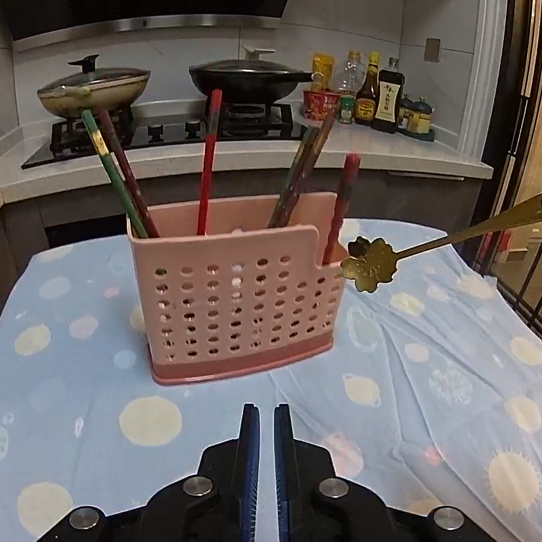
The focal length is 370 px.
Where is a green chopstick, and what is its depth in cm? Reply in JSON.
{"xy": [96, 137], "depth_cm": 22.7}
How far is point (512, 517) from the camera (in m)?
0.228
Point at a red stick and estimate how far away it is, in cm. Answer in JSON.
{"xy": [216, 94], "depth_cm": 25.8}
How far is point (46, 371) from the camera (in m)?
0.318
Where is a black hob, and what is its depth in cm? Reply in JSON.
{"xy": [240, 121], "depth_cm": 91.3}
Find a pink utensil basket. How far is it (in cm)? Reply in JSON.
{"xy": [233, 303], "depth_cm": 28.9}
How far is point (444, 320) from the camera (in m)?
0.426
